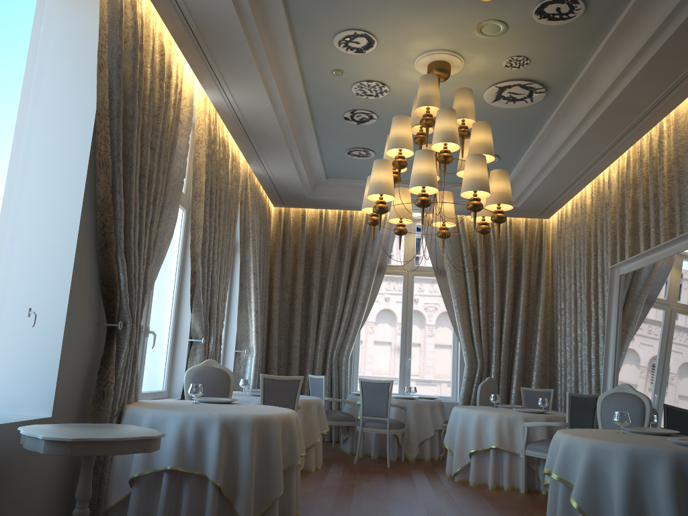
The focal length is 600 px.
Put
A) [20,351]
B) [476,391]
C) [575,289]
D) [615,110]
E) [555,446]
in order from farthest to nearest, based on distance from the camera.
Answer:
[476,391] → [575,289] → [615,110] → [555,446] → [20,351]

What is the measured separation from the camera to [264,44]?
560 cm

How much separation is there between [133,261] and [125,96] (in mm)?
1311

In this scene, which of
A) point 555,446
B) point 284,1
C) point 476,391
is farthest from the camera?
point 476,391

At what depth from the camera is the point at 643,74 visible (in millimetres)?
5539

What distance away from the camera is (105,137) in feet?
14.5

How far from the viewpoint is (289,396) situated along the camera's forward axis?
20.9 feet

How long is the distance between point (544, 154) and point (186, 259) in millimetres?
4907

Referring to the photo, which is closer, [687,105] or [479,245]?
[687,105]

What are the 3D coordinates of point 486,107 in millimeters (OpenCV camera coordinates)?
(1665, -1767, 6981)

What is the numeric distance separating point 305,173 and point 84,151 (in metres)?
4.91

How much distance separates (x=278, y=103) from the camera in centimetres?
675

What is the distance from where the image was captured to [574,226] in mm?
9554

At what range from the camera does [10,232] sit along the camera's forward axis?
4.33 meters

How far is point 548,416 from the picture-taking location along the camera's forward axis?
266 inches

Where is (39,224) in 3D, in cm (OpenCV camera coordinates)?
(-221, -24, 433)

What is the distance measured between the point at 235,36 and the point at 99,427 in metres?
3.48

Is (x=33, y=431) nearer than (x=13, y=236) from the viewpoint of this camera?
Yes

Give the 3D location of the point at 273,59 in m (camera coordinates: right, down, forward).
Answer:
(-0.71, -1.99, 5.97)

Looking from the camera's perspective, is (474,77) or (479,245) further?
(479,245)

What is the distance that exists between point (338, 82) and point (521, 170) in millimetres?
3587

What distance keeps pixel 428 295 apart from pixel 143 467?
13696mm

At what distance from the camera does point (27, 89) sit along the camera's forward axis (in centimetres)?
454
